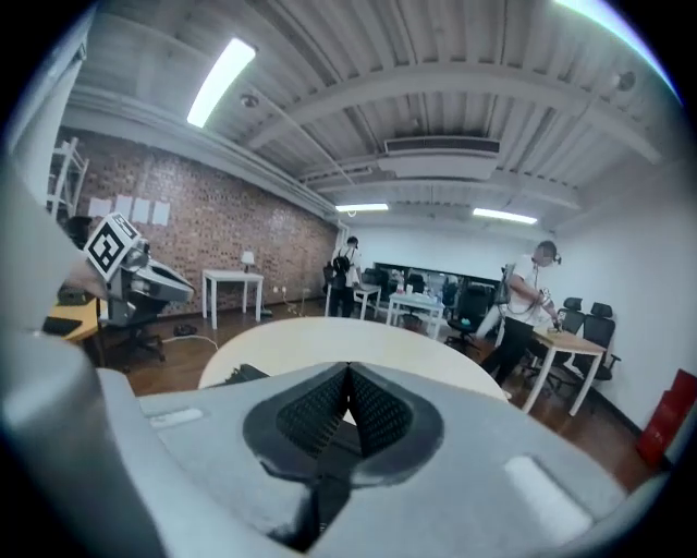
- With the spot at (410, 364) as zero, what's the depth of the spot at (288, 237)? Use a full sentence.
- The depth of the spot at (288, 237) exceeds that of the spot at (410, 364) by 286 centimetres.
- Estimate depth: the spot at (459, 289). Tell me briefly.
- The scene depth at the spot at (459, 289) is 379 centimetres.
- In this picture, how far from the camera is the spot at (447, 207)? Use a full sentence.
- The distance from the camera to the spot at (447, 207) comes out to 345 centimetres.
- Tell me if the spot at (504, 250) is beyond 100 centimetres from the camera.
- yes
